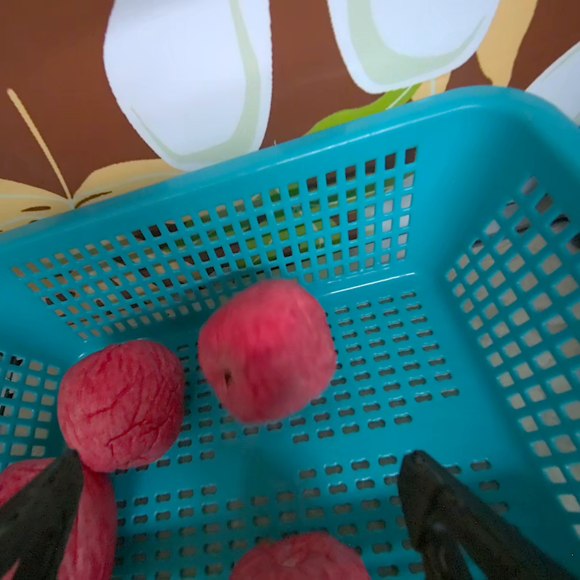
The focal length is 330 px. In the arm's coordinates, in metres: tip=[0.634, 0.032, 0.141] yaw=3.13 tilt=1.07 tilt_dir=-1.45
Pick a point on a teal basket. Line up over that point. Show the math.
Teal basket: at (502, 267)
Going straight down, the gripper lands at: (292, 493)
Error right in the picture ≈ 0.121 m
Error up in the picture ≈ 0.087 m
Picture right, in the arm's axes = (cos(yaw), sin(yaw)) = (cos(3.13), sin(3.13)) = (-1.000, 0.012)
Picture up, in the arm's axes = (-sin(yaw), cos(yaw)) = (-0.012, -1.000)
Move = error right · picture right + error up · picture up = 0.121 · (-1.000, 0.012) + 0.087 · (-0.012, -1.000) = (-0.122, -0.086) m
Target = tip + move = (0.634, 0.032) + (-0.122, -0.086) = (0.512, -0.054) m
Distance to move = √((-0.122)² + (-0.086)²) = 0.149 m
Already lined up (within 0.02 m)? 0.149 ≥ 0.02, so no
